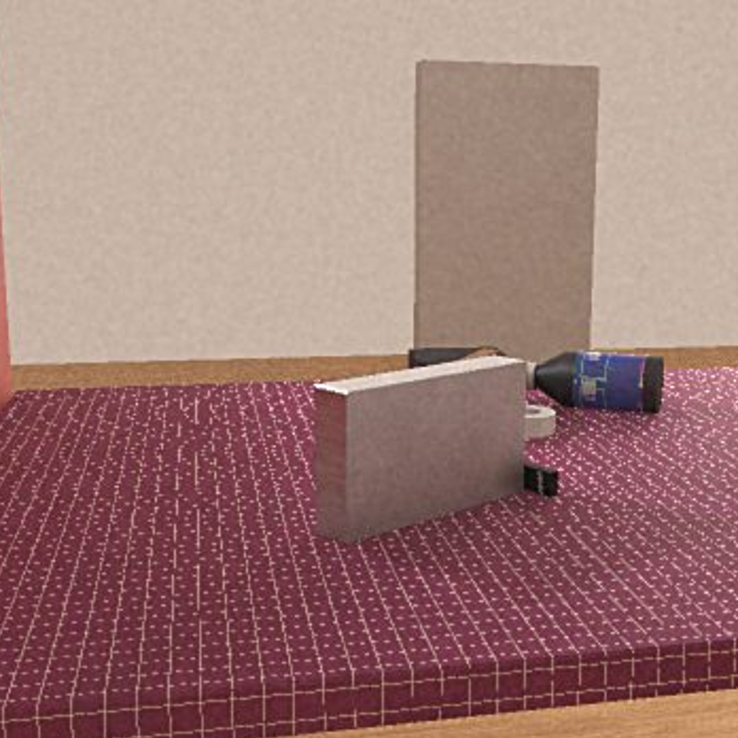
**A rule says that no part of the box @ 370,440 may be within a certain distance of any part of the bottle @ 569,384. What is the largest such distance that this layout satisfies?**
28.5 cm

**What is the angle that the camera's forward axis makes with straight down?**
80 degrees

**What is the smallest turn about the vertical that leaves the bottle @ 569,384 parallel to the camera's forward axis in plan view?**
68 degrees

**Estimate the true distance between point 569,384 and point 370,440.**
44.8 cm

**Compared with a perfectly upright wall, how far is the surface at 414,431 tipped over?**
0 degrees

